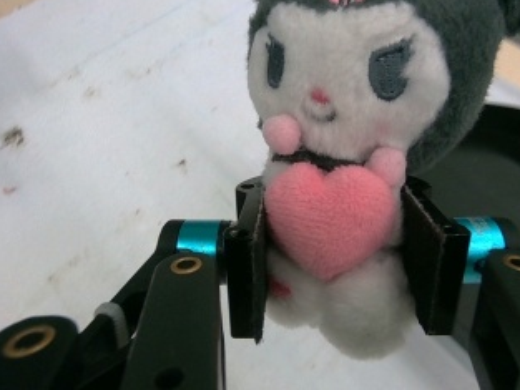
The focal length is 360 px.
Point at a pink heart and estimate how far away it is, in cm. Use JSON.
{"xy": [331, 221], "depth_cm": 8.1}
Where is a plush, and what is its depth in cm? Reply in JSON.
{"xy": [339, 156], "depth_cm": 8.5}
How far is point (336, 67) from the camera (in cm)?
7.6
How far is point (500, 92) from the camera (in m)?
0.297
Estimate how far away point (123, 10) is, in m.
0.384
